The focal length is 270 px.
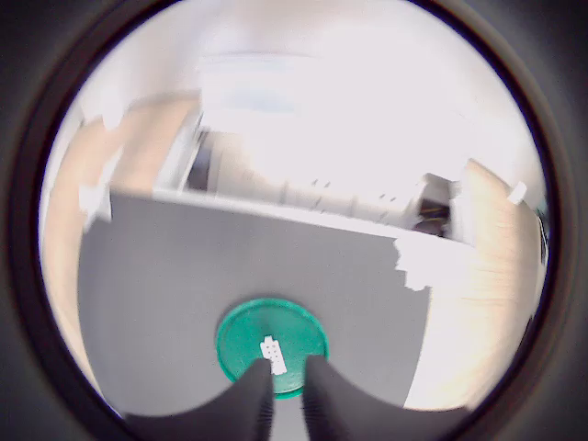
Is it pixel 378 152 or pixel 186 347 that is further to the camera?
pixel 378 152

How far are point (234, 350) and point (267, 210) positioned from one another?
0.119 metres

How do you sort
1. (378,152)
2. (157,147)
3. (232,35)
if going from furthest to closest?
(378,152) → (157,147) → (232,35)

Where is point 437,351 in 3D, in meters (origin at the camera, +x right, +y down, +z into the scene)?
(0.140, 0.123, 0.182)

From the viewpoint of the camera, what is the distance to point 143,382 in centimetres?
14.4

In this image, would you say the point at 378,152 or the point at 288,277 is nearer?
the point at 288,277

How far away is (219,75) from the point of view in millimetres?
198

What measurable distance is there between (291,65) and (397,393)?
32.0 cm

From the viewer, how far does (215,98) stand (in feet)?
0.742

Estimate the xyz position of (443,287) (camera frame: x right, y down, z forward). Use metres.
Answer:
(0.143, 0.058, 0.206)

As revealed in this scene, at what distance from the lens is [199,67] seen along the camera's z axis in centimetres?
18.9

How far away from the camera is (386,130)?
238 mm

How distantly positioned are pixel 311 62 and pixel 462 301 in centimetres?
28.0

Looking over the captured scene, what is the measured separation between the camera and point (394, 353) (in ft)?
0.599

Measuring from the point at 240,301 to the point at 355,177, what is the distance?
18.1 centimetres

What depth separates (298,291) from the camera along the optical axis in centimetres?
19.6

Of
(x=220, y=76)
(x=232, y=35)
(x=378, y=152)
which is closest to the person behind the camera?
(x=232, y=35)

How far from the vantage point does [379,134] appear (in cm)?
24.4

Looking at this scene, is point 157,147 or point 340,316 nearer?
point 340,316

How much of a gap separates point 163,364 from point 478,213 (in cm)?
38.4

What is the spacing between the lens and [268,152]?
10.68 inches

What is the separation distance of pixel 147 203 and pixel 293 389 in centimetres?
21.3

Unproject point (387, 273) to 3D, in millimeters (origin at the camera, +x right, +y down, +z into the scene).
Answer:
(77, 39, 207)
